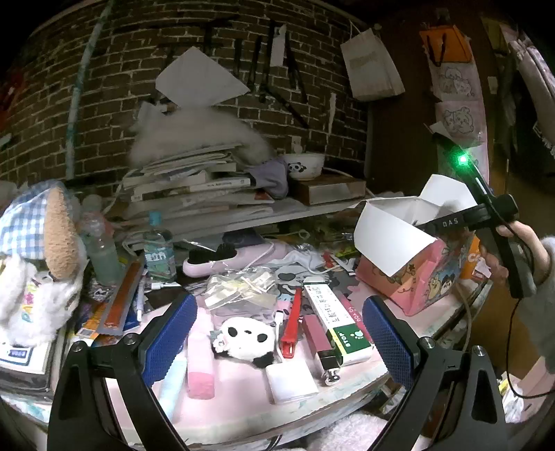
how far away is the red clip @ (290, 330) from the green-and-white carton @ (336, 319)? 0.055 meters.
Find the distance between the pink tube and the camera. 0.176 meters.
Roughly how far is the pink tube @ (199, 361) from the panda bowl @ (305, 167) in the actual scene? 0.425 meters.
